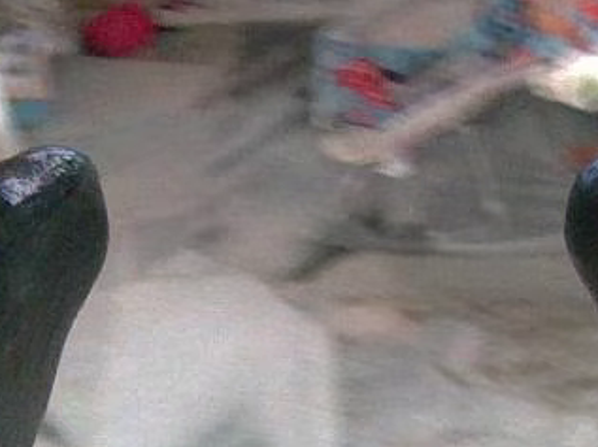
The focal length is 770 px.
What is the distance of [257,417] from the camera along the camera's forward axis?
0.956 meters

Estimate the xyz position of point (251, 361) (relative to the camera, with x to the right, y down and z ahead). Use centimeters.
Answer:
(-6.2, 17.5, 101.1)

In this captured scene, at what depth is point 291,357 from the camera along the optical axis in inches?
39.71

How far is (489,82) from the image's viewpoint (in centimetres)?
102.4

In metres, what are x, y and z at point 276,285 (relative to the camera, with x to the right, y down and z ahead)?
(-0.033, 0.086, 1.096)

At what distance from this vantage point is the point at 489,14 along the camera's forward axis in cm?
111.5

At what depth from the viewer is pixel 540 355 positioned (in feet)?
3.195

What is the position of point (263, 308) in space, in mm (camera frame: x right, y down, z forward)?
(-50, 114, 1069)

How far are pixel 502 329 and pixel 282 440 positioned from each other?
1.025 feet

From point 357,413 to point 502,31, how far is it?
0.568 meters

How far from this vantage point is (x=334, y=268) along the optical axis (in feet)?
3.634

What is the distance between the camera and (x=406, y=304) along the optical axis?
1.048m

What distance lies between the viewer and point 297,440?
93.3 centimetres

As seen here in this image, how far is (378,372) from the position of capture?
98.1 centimetres
